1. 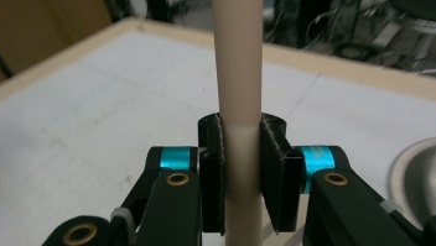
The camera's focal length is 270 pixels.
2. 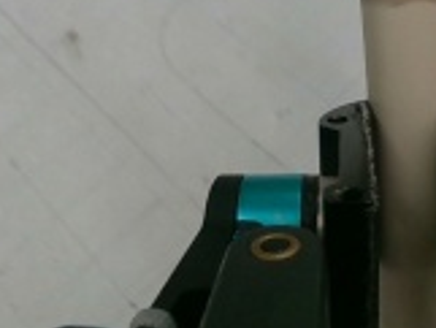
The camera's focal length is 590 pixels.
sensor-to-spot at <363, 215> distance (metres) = 0.07
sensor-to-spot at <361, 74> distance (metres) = 0.18
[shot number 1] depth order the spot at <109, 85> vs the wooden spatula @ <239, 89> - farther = spot at <109, 85>
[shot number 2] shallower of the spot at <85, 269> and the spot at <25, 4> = spot at <85, 269>
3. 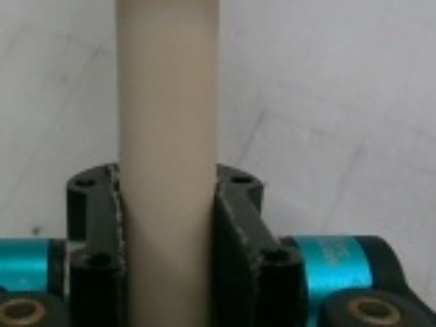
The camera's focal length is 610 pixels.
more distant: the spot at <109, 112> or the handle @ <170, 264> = spot at <109, 112>
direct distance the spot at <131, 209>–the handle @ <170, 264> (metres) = 0.01
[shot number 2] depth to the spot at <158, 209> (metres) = 0.18
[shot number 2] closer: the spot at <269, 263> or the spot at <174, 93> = spot at <269, 263>
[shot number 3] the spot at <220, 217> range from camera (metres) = 0.09
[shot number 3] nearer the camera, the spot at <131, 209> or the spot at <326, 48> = spot at <131, 209>
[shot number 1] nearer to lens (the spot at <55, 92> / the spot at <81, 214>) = spot at <81, 214>
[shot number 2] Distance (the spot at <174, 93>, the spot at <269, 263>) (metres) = 0.14
